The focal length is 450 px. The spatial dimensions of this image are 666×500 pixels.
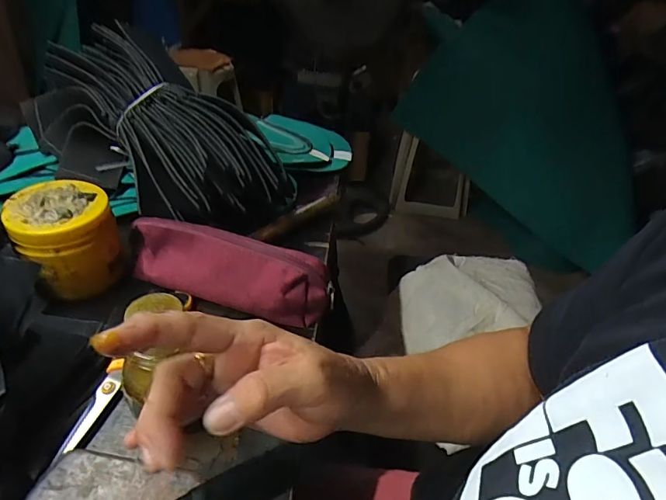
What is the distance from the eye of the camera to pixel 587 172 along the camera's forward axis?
1.692 m

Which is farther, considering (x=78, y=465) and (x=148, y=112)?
(x=148, y=112)

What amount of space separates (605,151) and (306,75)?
1498mm

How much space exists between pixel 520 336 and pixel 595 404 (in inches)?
7.10

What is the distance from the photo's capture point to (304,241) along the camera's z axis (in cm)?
57.2

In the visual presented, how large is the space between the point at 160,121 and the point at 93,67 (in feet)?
0.447

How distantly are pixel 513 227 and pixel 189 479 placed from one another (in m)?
1.724

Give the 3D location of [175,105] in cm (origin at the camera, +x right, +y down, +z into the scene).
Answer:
(-20.0, -18.3, 56.7)

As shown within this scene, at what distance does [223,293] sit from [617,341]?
0.341m

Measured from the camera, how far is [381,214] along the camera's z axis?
1.870 meters

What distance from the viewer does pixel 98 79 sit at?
0.588 metres

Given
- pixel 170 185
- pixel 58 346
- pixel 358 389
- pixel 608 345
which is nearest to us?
pixel 608 345

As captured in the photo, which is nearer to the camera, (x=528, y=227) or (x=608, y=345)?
(x=608, y=345)

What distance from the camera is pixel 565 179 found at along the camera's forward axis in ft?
5.625

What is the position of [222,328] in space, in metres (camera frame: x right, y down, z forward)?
(-0.060, 0.043, 0.241)

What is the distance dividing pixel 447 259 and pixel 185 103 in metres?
0.530

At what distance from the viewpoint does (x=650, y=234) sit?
0.217m

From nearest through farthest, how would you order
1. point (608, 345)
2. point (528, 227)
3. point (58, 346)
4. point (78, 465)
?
point (608, 345), point (78, 465), point (58, 346), point (528, 227)

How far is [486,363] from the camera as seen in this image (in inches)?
13.42

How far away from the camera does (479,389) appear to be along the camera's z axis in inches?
12.87

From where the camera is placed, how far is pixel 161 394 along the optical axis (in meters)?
0.231

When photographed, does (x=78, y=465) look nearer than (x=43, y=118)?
Yes

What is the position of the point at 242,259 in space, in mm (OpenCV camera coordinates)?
(-91, 10, 448)
